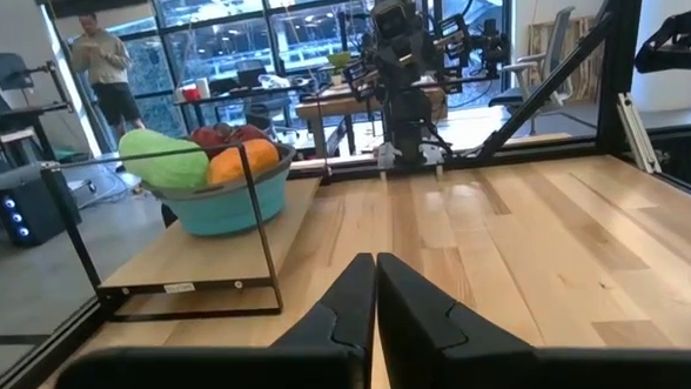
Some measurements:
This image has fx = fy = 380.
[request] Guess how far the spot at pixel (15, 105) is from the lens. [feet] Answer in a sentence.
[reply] From the lens, the spot at pixel (15, 105) is about 11.9 feet away.
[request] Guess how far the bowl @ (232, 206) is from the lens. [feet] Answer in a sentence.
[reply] From the lens, the bowl @ (232, 206) is about 1.4 feet away.
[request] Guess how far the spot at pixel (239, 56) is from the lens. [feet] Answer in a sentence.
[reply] From the lens, the spot at pixel (239, 56) is about 14.2 feet away.
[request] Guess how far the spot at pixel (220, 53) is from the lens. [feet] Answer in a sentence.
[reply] From the lens, the spot at pixel (220, 53) is about 14.2 feet away.
